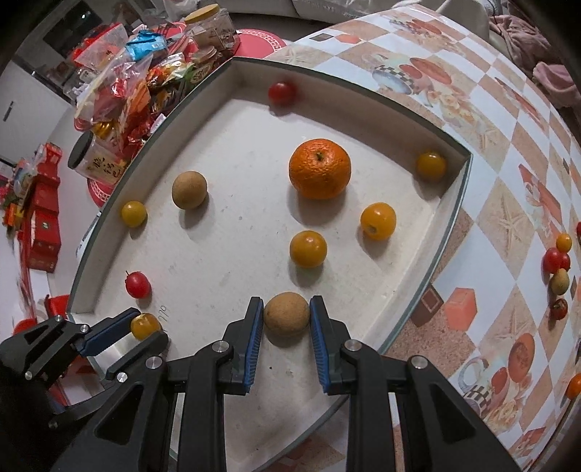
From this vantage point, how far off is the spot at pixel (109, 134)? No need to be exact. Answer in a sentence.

The depth is 16 in.

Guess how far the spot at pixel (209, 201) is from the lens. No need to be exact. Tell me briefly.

About 6 in.

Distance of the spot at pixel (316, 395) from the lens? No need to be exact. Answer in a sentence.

Its depth is about 5 in.

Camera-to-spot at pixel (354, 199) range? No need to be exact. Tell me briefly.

Maybe 5 in.

